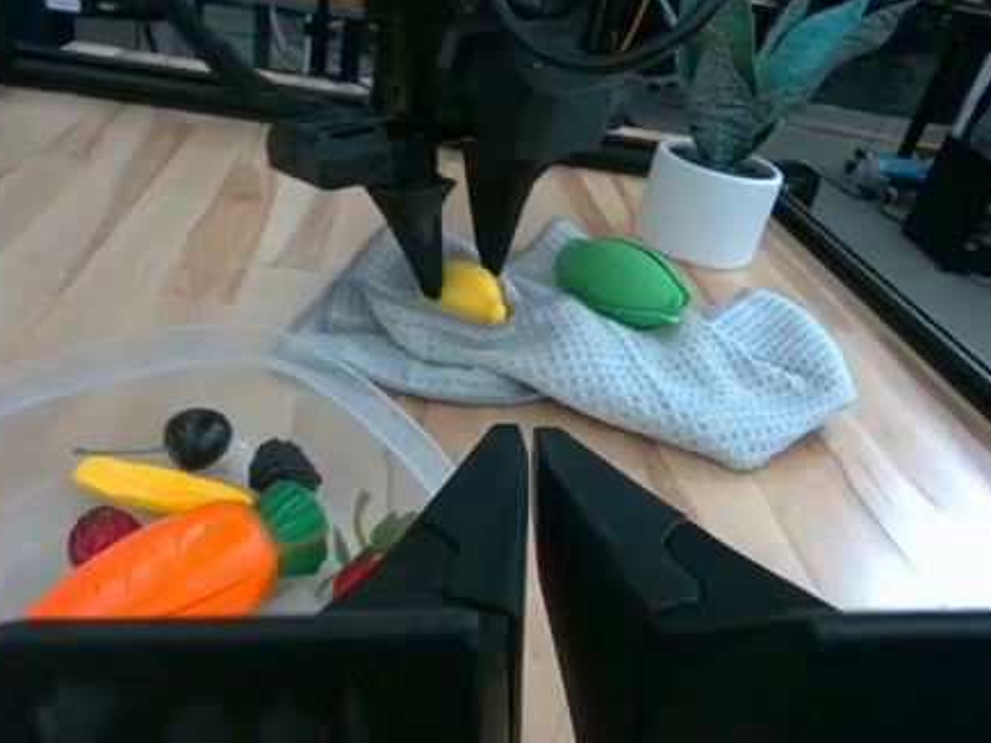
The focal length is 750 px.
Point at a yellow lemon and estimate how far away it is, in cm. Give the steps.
Pixel: (470, 297)
Opposite edges: (446, 284), (502, 296)
Apparent span = √((502 − 446)² + (296 − 284)²) = 57 px
Actual span ≈ 3.0 cm
Distance from the camera = focal length × actual span ÷ apparent span = 750 × 3.0 ÷ 57 = 39.5 cm
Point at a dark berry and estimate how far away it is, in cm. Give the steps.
Pixel: (279, 461)
Opposite edges: (249, 466), (313, 466)
Apparent span = 313 − 249 = 64 px
Actual span ≈ 2.2 cm
Distance from the camera = focal length × actual span ÷ apparent span = 750 × 2.2 ÷ 64 = 25.8 cm
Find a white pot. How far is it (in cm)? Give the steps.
Pixel: (702, 206)
Opposite edges: (645, 189), (766, 222)
Apparent span = √((766 − 645)² + (222 − 189)²) = 125 px
Actual span ≈ 9.5 cm
Distance from the camera = focal length × actual span ÷ apparent span = 750 × 9.5 ÷ 125 = 57.0 cm
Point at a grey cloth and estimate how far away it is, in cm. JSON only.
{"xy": [723, 386], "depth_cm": 39.0}
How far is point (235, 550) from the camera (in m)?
0.207
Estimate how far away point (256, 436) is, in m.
0.322
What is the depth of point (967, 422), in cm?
44.0
